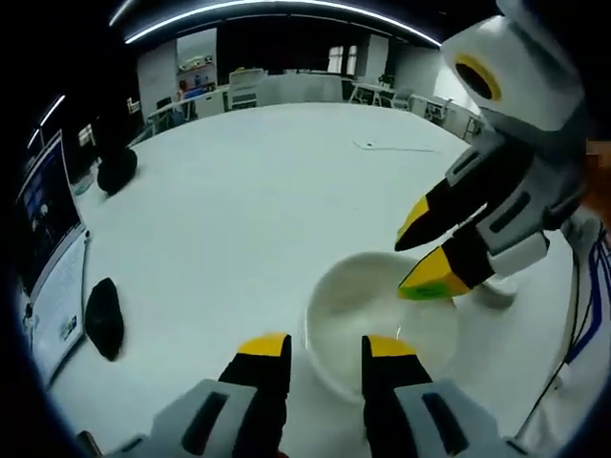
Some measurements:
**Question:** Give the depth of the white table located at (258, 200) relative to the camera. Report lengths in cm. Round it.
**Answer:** 27 centimeters.

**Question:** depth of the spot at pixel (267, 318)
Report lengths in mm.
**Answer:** 165 millimeters.

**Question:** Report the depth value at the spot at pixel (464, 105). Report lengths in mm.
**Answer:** 2947 millimeters.

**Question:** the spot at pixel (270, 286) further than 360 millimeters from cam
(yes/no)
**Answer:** No.

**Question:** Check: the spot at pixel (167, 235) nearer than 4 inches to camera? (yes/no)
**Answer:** No.

